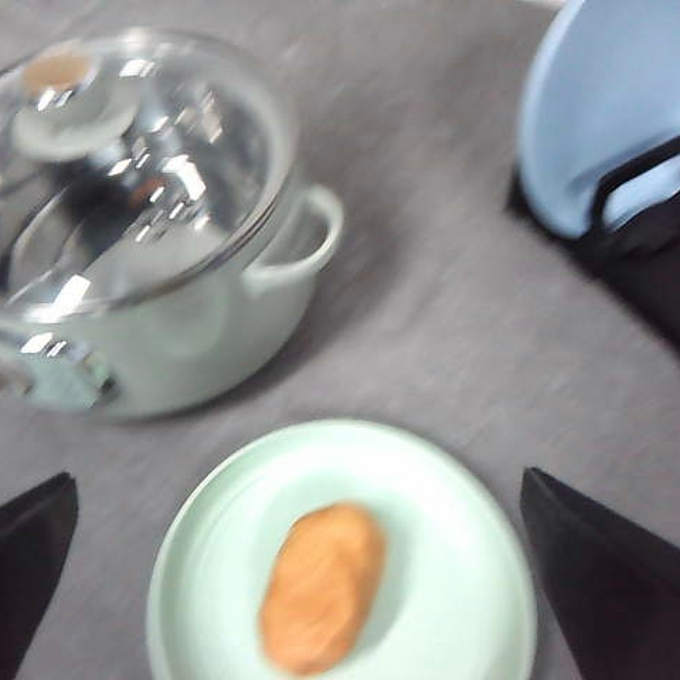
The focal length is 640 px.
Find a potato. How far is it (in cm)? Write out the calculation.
Pixel: (323, 587)
Endpoints: (271, 571), (372, 604)
Apparent span = sqrt((372 - 271)^2 + (604 - 571)^2) = 106 px
Actual span ≈ 5.4 cm
Distance from the camera = focal length * actual span / apparent span = 640 * 5.4 / 106 = 32.6 cm
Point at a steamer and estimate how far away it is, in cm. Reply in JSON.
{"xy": [119, 213], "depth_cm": 50.8}
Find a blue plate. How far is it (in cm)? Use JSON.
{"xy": [628, 115], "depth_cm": 45.1}
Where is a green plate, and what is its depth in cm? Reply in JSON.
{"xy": [458, 568], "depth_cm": 36.1}
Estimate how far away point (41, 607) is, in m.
0.102
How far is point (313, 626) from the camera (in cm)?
31.3
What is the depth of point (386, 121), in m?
0.585
